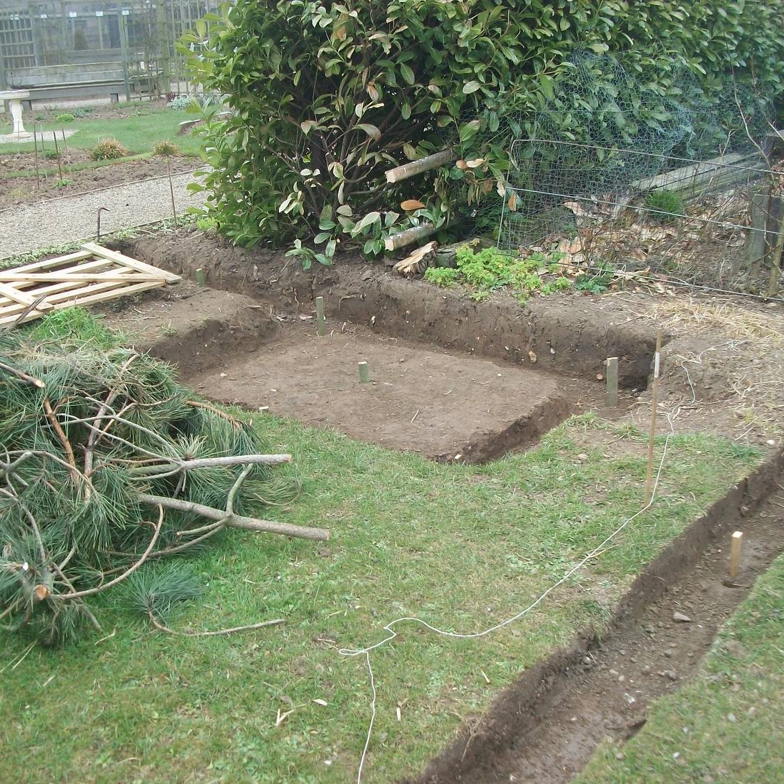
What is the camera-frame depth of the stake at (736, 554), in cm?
320.5
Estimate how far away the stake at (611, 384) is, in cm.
489.1
